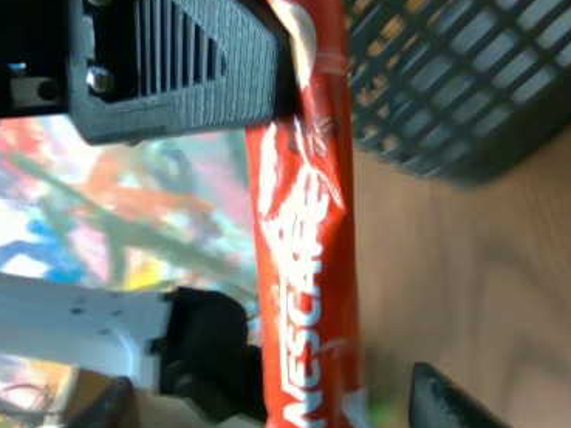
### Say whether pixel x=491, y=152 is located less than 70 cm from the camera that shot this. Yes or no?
Yes.

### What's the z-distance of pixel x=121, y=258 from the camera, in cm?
119.5

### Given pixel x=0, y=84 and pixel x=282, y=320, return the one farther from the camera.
pixel x=0, y=84

